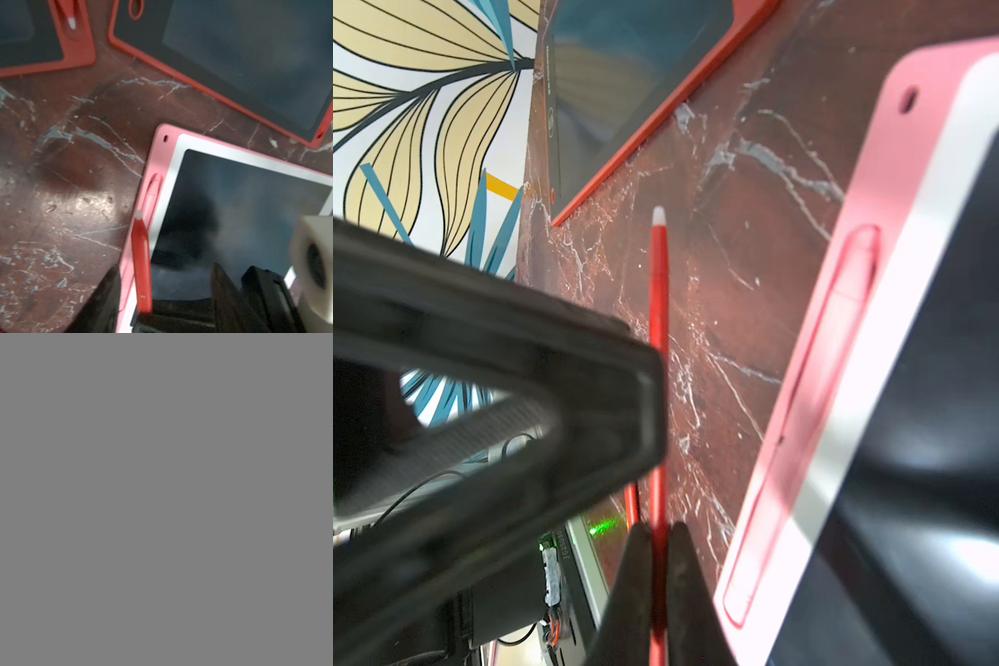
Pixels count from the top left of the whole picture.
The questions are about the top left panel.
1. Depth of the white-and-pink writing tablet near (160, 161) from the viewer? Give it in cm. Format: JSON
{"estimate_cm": 13.0}
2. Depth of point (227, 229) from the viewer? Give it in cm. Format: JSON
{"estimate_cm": 18.5}
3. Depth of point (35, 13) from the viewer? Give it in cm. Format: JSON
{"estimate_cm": 8.2}
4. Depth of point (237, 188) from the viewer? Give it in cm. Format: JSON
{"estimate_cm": 17.2}
